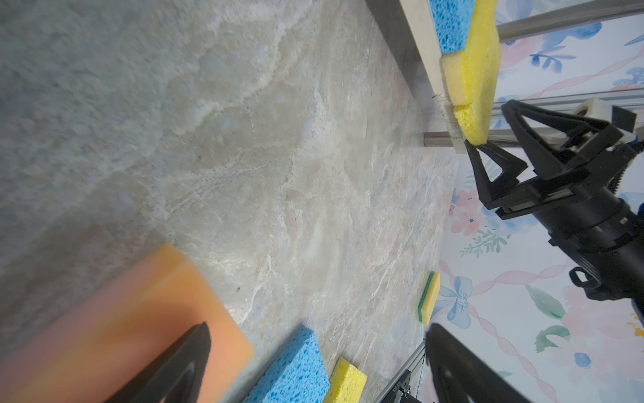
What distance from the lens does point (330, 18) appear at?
6.86 inches

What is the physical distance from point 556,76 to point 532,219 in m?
0.35

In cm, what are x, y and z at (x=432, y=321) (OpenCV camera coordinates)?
(38.5, 35.4, 74.5)

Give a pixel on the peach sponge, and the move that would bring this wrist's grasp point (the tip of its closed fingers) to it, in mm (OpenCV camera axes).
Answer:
(139, 306), offset (-63, -18, -13)

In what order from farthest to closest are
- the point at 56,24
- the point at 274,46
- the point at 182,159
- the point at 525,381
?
the point at 525,381
the point at 274,46
the point at 182,159
the point at 56,24

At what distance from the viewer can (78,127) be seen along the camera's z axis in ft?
0.27

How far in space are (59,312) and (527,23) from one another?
558 mm

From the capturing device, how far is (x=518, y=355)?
0.61 metres

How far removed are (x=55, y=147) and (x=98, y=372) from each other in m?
0.07

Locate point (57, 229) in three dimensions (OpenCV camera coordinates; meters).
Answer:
(-0.095, 0.008, 0.082)

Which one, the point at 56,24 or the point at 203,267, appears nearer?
the point at 56,24

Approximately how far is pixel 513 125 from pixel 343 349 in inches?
11.59

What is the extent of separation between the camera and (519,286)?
0.63 metres

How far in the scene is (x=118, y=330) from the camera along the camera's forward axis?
3.02 inches

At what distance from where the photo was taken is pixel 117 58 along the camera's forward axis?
0.288 feet

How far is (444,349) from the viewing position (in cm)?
8.0

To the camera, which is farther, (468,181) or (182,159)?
(468,181)

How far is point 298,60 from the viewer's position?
156 mm
